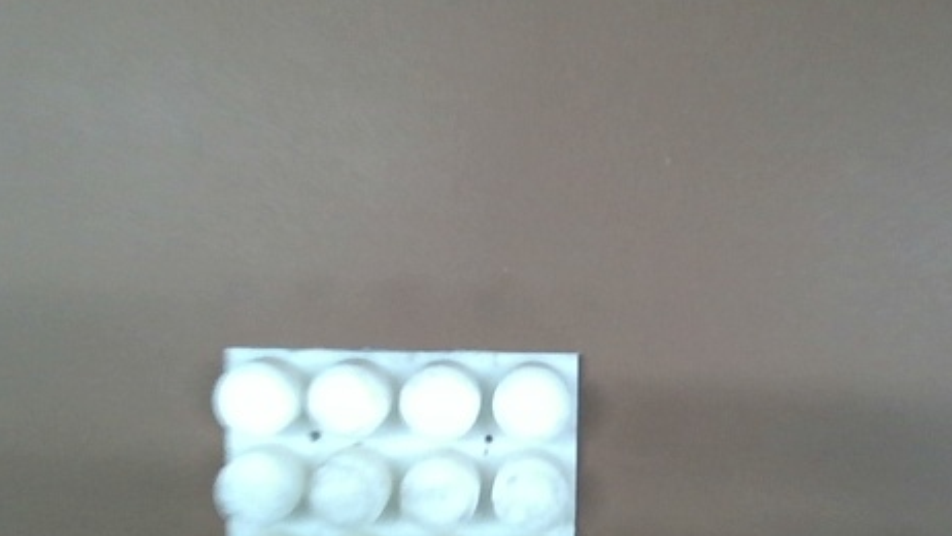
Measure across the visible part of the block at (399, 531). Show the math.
Real span ≈ 12.7 cm
Edges: (227, 529), (573, 535)
Span in the image = sqrt((573 - 227)^2 + (535 - 529)^2) = 346 px
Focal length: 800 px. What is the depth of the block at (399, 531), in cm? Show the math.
Distance = focal length * real span / span in the image = 800 * 12.7 / 346 = 29.4 cm
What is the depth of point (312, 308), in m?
0.29
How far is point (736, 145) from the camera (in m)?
0.28
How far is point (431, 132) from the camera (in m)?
0.29
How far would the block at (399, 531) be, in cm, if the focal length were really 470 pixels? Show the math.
Distance = focal length * real span / span in the image = 470 * 12.7 / 346 = 17.3 cm
